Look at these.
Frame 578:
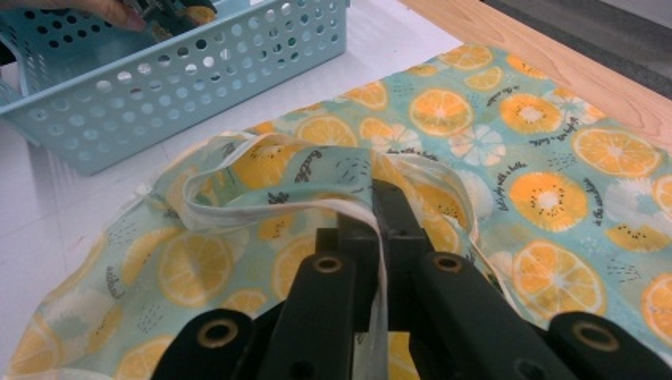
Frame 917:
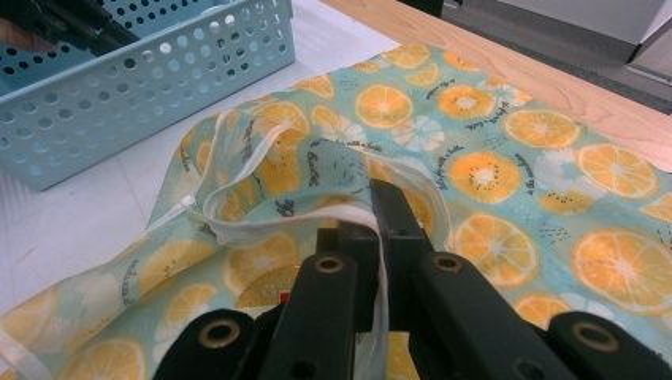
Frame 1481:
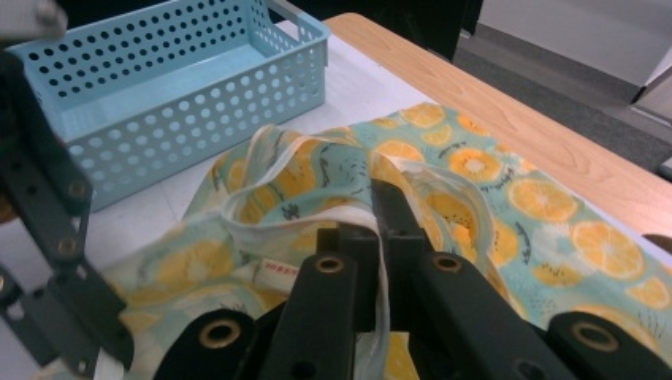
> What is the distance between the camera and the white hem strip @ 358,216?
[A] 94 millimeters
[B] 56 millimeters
A
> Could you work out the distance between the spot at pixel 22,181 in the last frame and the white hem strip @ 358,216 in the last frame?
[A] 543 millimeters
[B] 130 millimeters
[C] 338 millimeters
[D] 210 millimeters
B
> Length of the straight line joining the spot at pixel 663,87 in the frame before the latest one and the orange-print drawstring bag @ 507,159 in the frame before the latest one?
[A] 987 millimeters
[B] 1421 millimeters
B
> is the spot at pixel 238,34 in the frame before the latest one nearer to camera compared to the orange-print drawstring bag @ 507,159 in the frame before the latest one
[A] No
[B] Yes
A
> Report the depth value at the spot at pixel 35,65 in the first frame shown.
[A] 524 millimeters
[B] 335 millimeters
B
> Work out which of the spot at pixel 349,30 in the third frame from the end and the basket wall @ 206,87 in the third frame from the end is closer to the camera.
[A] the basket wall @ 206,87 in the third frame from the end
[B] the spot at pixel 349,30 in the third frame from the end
A
